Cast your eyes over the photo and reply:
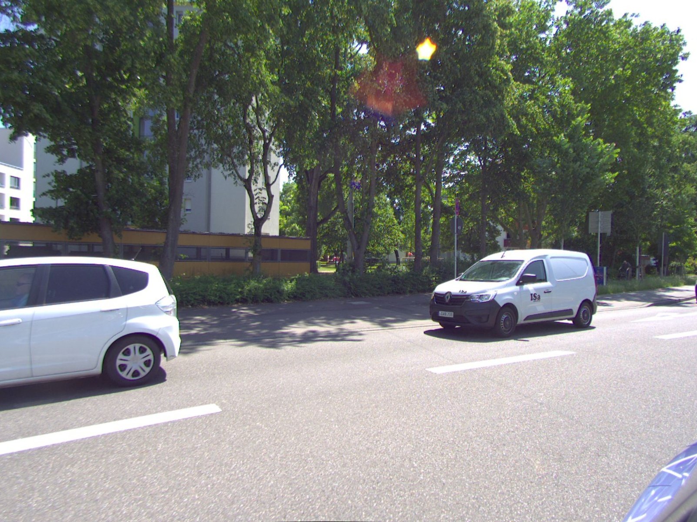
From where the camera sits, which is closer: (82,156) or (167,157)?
(82,156)

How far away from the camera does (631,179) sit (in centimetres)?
2807

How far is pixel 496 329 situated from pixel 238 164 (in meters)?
14.2

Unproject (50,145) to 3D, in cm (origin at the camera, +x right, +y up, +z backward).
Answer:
(-760, 283, -1066)

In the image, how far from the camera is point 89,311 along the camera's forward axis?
15.7 feet

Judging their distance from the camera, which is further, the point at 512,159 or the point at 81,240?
the point at 512,159

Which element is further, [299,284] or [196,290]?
[299,284]

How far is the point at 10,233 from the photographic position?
12.1 m

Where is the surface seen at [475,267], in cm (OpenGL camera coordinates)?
(300, -15, -1034)

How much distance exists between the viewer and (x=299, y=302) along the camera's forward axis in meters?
13.5

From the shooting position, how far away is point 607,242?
107ft

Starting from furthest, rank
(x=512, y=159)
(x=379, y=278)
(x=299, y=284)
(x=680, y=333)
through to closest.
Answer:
(x=512, y=159), (x=379, y=278), (x=299, y=284), (x=680, y=333)

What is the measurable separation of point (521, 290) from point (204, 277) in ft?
28.9

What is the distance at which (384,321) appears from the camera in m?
10.4

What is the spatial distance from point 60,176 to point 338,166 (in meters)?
9.79

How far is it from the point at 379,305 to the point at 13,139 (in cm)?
1081

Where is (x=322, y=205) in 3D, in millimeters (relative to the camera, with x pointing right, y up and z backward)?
(-2104, 4324, -34617)

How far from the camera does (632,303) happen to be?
16.1 metres

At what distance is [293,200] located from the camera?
6915cm

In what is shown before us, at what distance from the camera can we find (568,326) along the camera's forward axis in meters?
10.2

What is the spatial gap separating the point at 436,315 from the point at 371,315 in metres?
2.30

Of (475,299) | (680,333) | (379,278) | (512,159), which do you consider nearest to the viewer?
(475,299)

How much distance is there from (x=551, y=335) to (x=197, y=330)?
7.11m
